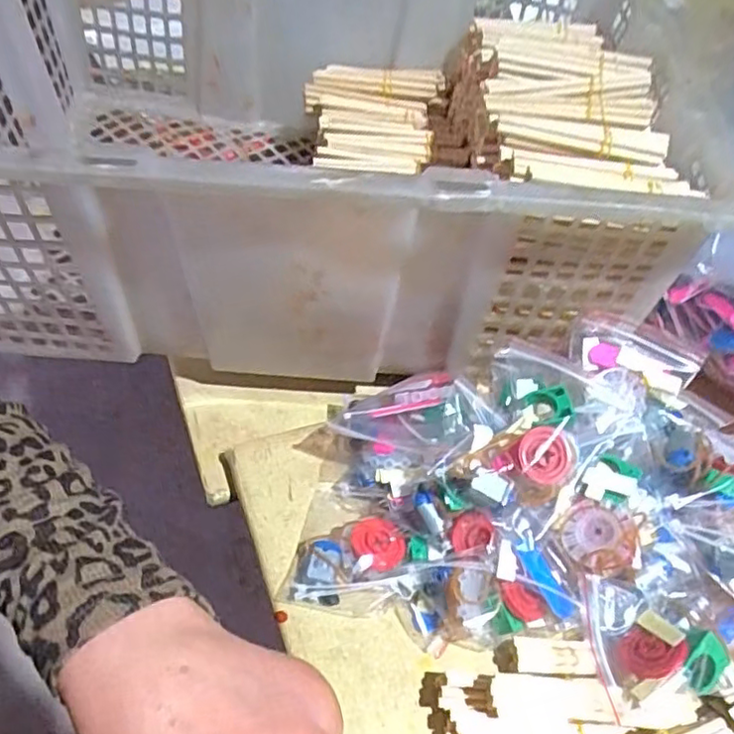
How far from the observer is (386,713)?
1.060ft

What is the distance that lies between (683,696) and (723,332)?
0.255 meters

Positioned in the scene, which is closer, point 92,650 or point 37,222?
point 92,650

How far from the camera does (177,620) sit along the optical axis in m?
0.237

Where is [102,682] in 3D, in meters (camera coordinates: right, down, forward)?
(-0.095, 0.113, 0.214)

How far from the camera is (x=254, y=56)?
2.259 ft

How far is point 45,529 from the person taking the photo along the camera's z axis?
10.52 inches

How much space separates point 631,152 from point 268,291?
9.06 inches

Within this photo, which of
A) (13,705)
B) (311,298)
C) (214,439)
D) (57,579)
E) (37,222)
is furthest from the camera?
(13,705)

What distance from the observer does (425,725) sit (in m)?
0.320

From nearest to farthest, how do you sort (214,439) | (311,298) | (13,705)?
(311,298) → (214,439) → (13,705)

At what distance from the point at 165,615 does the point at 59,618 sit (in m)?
0.039

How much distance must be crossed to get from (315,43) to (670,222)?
46.9 centimetres

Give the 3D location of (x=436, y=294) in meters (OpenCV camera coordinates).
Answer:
(0.041, -0.039, 0.400)

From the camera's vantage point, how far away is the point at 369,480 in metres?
0.401

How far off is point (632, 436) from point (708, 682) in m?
0.142

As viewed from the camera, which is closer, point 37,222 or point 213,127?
point 37,222

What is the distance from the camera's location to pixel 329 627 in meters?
0.354

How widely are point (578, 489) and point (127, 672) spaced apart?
10.26 inches

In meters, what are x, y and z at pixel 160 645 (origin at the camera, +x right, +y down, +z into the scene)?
(-0.078, 0.104, 0.226)

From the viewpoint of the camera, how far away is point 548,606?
1.135 feet

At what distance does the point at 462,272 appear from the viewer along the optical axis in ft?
1.265

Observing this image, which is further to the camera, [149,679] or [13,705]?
[13,705]
